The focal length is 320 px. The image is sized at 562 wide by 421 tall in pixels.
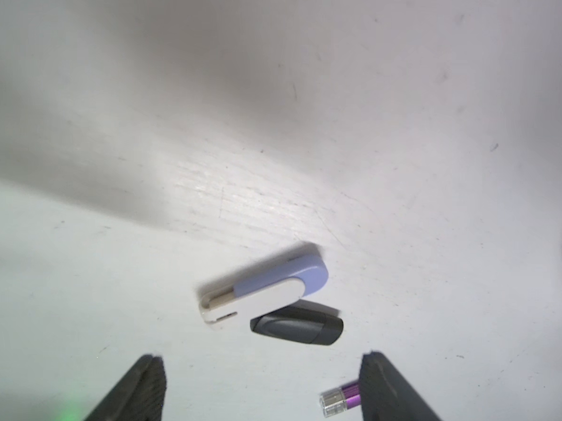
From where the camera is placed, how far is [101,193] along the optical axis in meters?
0.105

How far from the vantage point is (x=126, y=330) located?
0.144 m

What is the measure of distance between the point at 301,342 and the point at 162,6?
15.4cm

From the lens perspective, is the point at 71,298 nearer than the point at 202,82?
No

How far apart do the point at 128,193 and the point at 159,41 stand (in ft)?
0.159

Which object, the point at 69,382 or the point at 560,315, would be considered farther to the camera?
the point at 560,315

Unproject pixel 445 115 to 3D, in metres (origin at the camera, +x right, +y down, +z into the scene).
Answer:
(0.064, -0.035, 0.125)

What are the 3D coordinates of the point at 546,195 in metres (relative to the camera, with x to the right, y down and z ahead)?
(0.135, -0.008, 0.170)

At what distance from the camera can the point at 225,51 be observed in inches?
3.58

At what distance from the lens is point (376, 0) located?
95 mm

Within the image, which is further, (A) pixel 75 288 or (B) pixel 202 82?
(A) pixel 75 288

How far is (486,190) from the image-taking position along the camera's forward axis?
15.5 cm

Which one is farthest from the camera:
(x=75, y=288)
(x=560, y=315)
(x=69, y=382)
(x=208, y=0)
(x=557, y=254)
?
(x=560, y=315)

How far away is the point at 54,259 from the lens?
0.114m

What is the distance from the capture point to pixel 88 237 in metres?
0.113

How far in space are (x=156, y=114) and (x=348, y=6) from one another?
2.60 inches

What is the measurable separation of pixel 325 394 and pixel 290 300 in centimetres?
11.5

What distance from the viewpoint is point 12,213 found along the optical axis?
0.328ft

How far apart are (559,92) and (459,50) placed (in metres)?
0.058

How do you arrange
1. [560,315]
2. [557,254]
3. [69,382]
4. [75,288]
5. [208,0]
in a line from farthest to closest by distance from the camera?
[560,315], [557,254], [69,382], [75,288], [208,0]

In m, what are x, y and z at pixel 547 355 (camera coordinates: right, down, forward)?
(0.229, 0.116, 0.294)

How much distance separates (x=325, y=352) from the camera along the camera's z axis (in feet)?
0.652

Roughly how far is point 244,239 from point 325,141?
50mm
